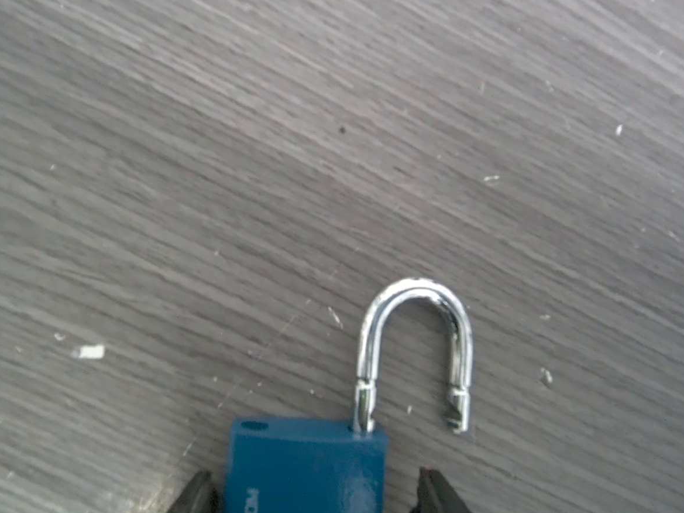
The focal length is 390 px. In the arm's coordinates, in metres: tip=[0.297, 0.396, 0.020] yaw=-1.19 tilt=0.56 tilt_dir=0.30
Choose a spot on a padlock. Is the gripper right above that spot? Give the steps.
Padlock: pixel (303, 490)
Where the gripper would land: (314, 491)
Error right in the image ≈ -0.003 m
Error up in the image ≈ 0.004 m
Image right, in the arm's axes = (cos(yaw), sin(yaw)) = (cos(-1.19), sin(-1.19)) = (0.372, -0.928)
Image up, in the arm's axes = (-sin(yaw), cos(yaw)) = (0.928, 0.372)
Move = error right × image right + error up × image up = -0.003 × (0.372, -0.928) + 0.004 × (0.928, 0.372) = (0.003, 0.004) m
New position = tip + move = (0.297, 0.396) + (0.003, 0.004) = (0.300, 0.400) m
Distance to move = √(0.003² + 0.004²) = 0.005 m
Lined up (within 0.02 m)? 0.005 < 0.02, so yes
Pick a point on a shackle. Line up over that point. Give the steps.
Shackle: pixel (412, 287)
Where the gripper would land: (314, 491)
Error right in the image ≈ 0.027 m
Error up in the image ≈ 0.046 m
Image right, in the arm's axes = (cos(yaw), sin(yaw)) = (cos(-1.19), sin(-1.19)) = (0.372, -0.928)
Image up, in the arm's axes = (-sin(yaw), cos(yaw)) = (0.928, 0.372)
Move = error right × image right + error up × image up = 0.027 × (0.372, -0.928) + 0.046 × (0.928, 0.372) = (0.053, -0.008) m
New position = tip + move = (0.297, 0.396) + (0.053, -0.008) = (0.350, 0.388) m
Distance to move = √(0.053² + (-0.008)²) = 0.054 m
Lined up before the move (within 0.02 m)? 0.054 ≥ 0.02, so no
